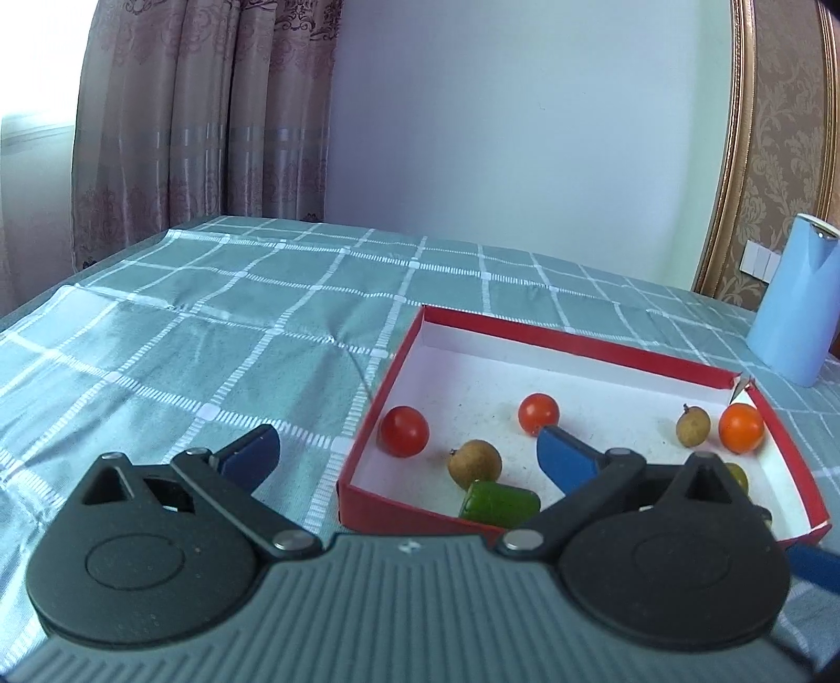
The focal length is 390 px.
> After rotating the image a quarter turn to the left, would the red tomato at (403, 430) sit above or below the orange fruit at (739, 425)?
below
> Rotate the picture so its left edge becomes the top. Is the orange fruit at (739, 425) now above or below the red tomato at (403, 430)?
below
